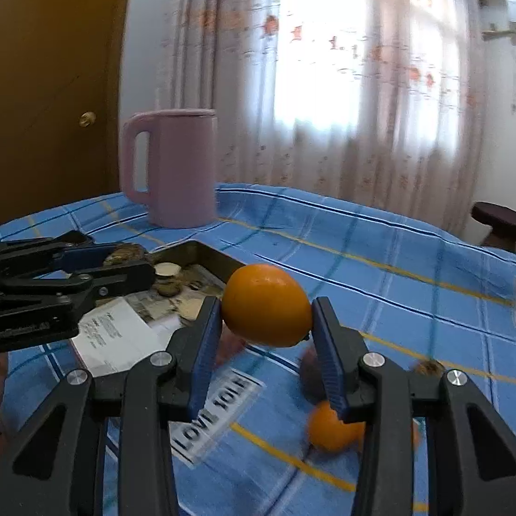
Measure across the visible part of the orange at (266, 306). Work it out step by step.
Real size ~ 3.3 cm
Endpoints: (266, 264), (266, 345)
Size in pixels = 345 - 264 = 81 px
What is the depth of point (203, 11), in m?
0.850
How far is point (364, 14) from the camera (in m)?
1.123
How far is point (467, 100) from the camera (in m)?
1.645
